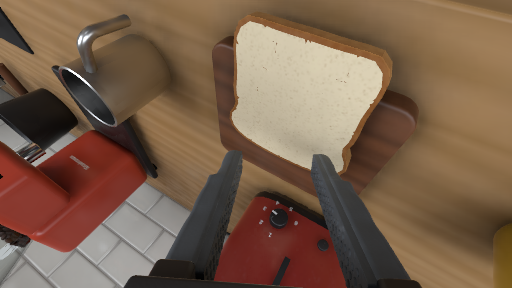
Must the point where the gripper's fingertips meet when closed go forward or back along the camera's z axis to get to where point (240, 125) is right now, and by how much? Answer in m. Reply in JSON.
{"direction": "forward", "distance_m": 0.046}

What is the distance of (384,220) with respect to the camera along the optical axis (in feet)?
0.809

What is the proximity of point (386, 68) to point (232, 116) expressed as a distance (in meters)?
0.128

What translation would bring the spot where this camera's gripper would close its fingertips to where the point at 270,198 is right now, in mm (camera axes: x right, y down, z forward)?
(5, 61, 148)

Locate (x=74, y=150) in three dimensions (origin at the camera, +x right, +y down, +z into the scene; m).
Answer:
(-0.367, 0.013, 0.467)

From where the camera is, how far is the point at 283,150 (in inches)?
8.05

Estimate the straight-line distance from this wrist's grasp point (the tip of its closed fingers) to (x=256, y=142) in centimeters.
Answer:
5.5

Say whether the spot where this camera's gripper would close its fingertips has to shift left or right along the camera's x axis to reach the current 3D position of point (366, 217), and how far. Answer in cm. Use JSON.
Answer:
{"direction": "right", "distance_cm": 3.2}

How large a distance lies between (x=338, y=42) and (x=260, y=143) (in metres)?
0.113

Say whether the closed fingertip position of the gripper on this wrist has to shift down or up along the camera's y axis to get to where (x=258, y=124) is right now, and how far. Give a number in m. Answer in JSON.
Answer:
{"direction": "up", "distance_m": 0.030}

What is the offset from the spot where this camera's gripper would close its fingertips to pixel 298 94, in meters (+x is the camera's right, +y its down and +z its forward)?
(0.014, -0.047, -0.012)

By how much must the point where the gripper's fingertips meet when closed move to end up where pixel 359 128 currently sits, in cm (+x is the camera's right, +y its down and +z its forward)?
(5.1, -2.4, -1.9)

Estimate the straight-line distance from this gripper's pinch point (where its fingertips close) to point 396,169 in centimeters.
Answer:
10.7

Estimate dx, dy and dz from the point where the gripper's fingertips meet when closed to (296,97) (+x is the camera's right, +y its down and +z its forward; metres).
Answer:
(0.013, -0.045, -0.009)

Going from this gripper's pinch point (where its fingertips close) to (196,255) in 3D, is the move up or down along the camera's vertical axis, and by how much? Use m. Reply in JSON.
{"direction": "down", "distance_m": 0.024}

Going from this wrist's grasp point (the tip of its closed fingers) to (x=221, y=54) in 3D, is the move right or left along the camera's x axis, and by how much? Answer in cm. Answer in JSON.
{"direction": "left", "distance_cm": 4.2}

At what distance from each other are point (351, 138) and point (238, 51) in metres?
0.097

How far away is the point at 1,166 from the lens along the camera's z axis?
0.324 meters

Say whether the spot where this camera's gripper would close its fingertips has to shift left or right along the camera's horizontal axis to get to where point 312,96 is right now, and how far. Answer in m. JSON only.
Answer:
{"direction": "right", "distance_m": 0.022}

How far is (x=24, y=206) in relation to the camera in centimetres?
33.8
